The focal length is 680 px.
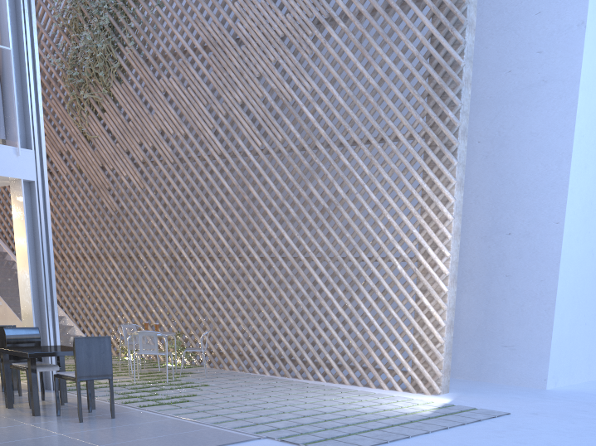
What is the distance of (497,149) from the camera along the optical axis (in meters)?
5.60

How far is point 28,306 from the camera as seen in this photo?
14.3 ft

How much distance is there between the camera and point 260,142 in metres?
5.69

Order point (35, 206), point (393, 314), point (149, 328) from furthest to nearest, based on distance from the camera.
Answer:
1. point (149, 328)
2. point (393, 314)
3. point (35, 206)

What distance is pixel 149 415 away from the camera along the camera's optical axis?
3.53 meters

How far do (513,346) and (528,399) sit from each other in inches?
31.7

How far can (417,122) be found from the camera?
4940 millimetres

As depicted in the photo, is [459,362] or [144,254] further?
[144,254]

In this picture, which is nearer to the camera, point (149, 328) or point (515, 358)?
point (515, 358)

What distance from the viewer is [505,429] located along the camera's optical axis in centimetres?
339

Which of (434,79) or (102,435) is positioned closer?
(102,435)

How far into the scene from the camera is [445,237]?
4.75 metres

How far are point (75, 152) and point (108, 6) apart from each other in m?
1.21

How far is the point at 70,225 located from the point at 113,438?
455 cm

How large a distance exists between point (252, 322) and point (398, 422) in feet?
7.61

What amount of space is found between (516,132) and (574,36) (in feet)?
2.20

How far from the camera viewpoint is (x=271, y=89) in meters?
5.73

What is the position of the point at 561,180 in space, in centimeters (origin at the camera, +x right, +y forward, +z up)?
(189, 521, 30)

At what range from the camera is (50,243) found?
4.45 m

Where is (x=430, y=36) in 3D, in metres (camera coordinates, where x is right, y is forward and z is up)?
(0.85, 4.96, 1.11)

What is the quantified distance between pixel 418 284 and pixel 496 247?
1031 millimetres

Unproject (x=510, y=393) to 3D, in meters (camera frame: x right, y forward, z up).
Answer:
(1.53, 4.78, -1.16)

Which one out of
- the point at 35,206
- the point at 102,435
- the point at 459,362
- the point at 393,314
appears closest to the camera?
the point at 102,435
